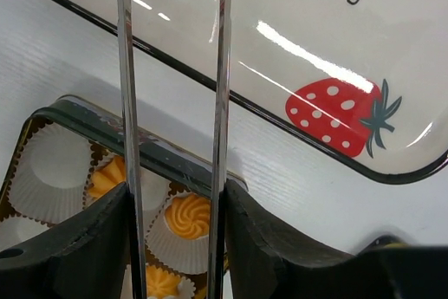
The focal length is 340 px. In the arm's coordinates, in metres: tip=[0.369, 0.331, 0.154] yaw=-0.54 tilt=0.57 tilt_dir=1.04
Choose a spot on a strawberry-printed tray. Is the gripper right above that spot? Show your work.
Strawberry-printed tray: at (348, 22)
Spot straight below the gripper: (184, 122)
Error right in the image ~ 0.114 m
Error up in the image ~ 0.071 m
Image right, in the arm's axes = (cos(yaw), sin(yaw)) = (cos(-0.54), sin(-0.54)) = (0.858, -0.514)
Image up, in the arm's axes = (-sin(yaw), cos(yaw)) = (0.514, 0.858)
Move = error right * image right + error up * image up = 0.114 * (0.858, -0.514) + 0.071 * (0.514, 0.858) = (0.134, 0.002) m
Goal = tip + move = (0.369, 0.331) + (0.134, 0.002) = (0.503, 0.333) m
Distance to move = sqrt(0.134**2 + 0.002**2) = 0.134 m
Lined up (within 0.02 m)? 0.134 >= 0.02, so no
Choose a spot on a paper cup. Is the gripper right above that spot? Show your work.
Paper cup: at (46, 189)
Spot straight below the gripper: (184, 122)
Error right in the image ~ -0.110 m
Error up in the image ~ -0.051 m
Image right, in the arm's axes = (cos(yaw), sin(yaw)) = (cos(-0.54), sin(-0.54)) = (0.858, -0.514)
Image up, in the arm's axes = (-sin(yaw), cos(yaw)) = (0.514, 0.858)
Move = error right * image right + error up * image up = -0.110 * (0.858, -0.514) + (-0.051) * (0.514, 0.858) = (-0.121, 0.013) m
Goal = tip + move = (0.369, 0.331) + (-0.121, 0.013) = (0.248, 0.344) m
Distance to move = sqrt((-0.121)**2 + 0.013**2) = 0.122 m
Lined up (within 0.02 m)? 0.122 >= 0.02, so no
